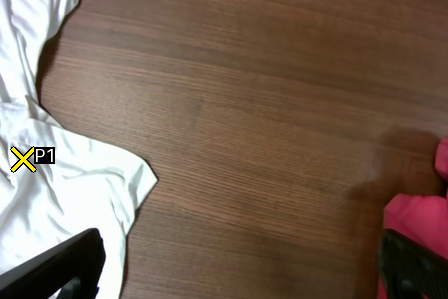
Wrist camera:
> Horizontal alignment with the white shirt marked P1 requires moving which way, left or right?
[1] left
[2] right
1
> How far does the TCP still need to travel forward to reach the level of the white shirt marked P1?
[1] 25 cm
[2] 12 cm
2
